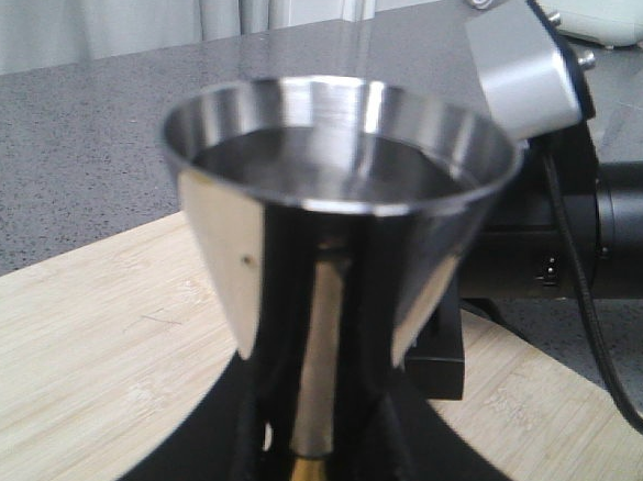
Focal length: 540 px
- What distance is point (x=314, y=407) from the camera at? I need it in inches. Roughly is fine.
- 3 inches
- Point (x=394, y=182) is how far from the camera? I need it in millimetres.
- 95 millimetres
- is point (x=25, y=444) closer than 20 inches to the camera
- yes
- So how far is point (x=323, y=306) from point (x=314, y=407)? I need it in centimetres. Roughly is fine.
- 2 centimetres
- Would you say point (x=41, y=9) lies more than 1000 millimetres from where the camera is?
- no
